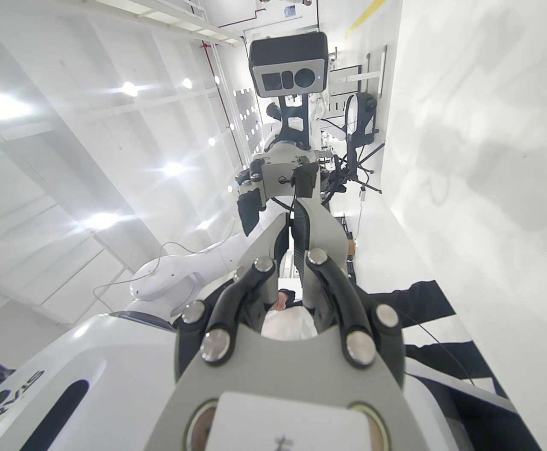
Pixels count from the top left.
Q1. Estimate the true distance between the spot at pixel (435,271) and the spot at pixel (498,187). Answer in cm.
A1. Approximately 14.5 cm.

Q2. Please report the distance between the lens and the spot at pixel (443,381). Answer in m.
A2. It's about 0.338 m away.

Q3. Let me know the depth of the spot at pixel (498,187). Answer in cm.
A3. About 17.1 cm from the camera.

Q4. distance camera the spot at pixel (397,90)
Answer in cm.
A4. Roughly 35.9 cm from the viewpoint.

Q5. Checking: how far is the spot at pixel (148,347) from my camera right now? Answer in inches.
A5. Its depth is about 12.2 in.

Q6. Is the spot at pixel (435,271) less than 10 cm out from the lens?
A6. No.

